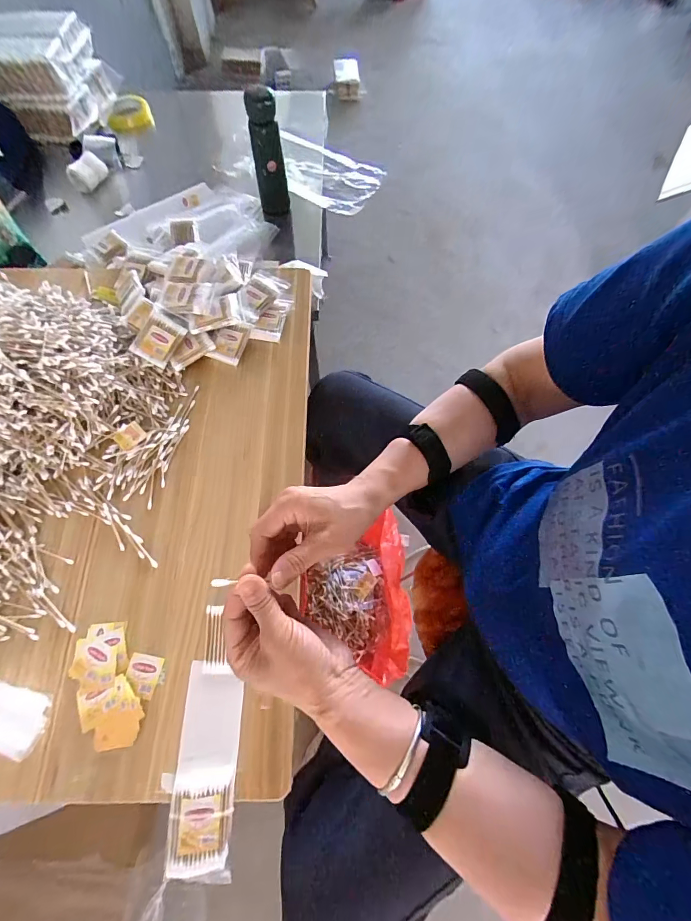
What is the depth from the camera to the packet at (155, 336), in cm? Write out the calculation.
Opposite edges: (169, 317), (142, 359)
Physical size across the line of sight ≈ 8.0 cm
Size in pixels = √((169 - 142)² + (359 - 317)²) = 50 px
Focal length ≈ 370 px
Depth = focal length × physical size / size in pixels = 370 × 8.0 / 50 = 59.2 cm
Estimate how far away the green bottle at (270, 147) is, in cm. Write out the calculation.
Opposite edges: (256, 86), (279, 226)
Physical size across the line of sight ≈ 29.4 cm
Size in pixels = √((279 - 256)² + (226 - 86)²) = 142 px
Depth = focal length × physical size / size in pixels = 370 × 29.4 / 142 = 76.6 cm
